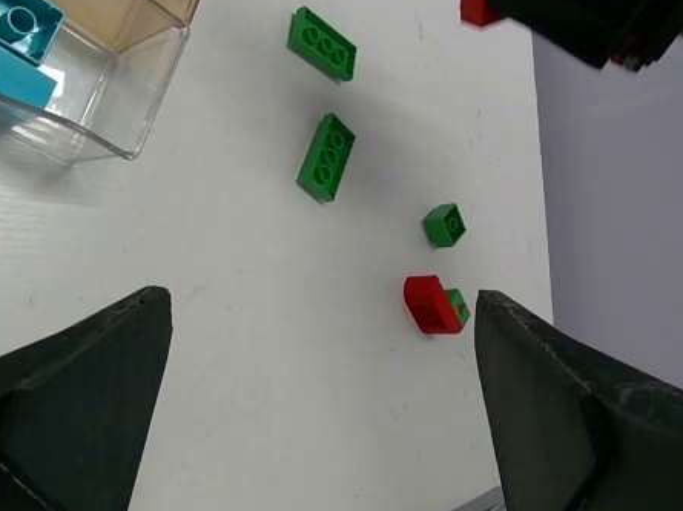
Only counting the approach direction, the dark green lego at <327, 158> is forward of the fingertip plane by 264 millimetres.
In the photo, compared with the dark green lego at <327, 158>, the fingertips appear lower.
